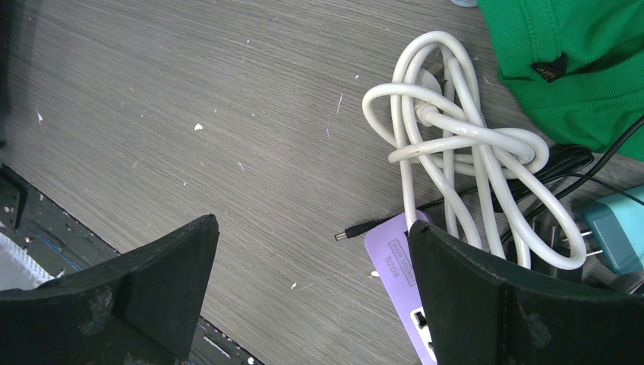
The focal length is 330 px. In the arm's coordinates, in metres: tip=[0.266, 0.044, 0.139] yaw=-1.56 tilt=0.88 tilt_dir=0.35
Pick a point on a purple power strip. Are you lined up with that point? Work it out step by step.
Purple power strip: pixel (385, 239)
Where the gripper would land, going straight down: (373, 199)
Gap right in the image ≈ 0.017 m
Gap up in the image ≈ -0.024 m
Image right, in the arm's axes = (cos(yaw), sin(yaw)) = (cos(-1.56), sin(-1.56)) = (0.011, -1.000)
Image up, in the arm's axes = (-sin(yaw), cos(yaw)) = (1.000, 0.011)
Move = gap right × image right + gap up × image up = 0.017 × (0.011, -1.000) + (-0.024) × (1.000, 0.011) = (-0.024, -0.017) m
Target = tip + move = (0.266, 0.044) + (-0.024, -0.017) = (0.242, 0.027) m
Length of the move = √((-0.024)² + (-0.017)²) = 0.029 m
Lined up (within 0.02 m)? 0.029 ≥ 0.02, so no
